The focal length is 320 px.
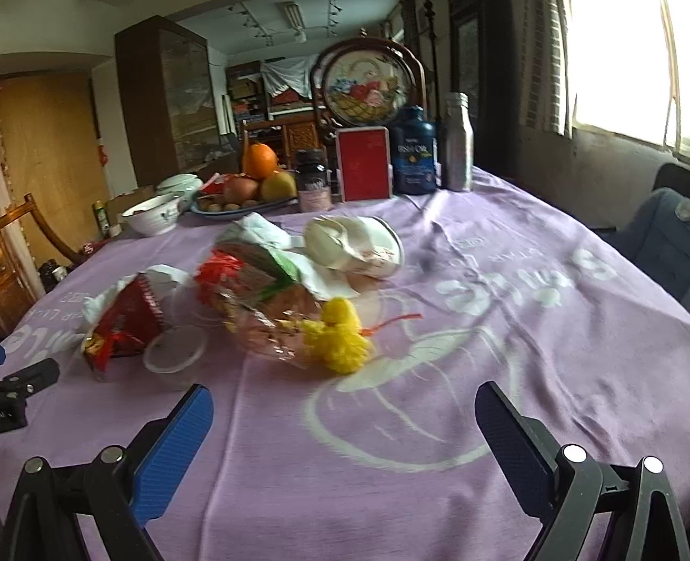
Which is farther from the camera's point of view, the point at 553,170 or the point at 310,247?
the point at 553,170

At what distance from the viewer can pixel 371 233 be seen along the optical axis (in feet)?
1.041

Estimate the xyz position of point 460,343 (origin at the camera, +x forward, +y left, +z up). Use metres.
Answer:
(0.247, -0.094, -0.051)

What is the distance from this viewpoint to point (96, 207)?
6.189 feet

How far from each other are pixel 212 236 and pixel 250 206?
0.111 metres

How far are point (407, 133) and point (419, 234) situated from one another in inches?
10.10

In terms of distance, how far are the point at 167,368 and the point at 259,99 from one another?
5.477 metres

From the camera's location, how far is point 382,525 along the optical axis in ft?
0.421

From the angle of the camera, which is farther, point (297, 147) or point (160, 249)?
point (297, 147)

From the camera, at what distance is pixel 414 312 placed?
29.2cm

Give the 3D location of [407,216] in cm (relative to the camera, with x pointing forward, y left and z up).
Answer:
(52.6, -10.3, 10.8)

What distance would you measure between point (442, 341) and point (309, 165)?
404 millimetres

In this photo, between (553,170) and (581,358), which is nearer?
(581,358)

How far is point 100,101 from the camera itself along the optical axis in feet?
5.688

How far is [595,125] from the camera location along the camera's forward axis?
3.046ft

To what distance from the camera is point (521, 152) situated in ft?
5.102

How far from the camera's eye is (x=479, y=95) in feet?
5.017

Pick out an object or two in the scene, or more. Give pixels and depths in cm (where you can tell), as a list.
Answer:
- clear wrapper (271, 321)
- white crushed bowl (352, 248): 30.1 cm
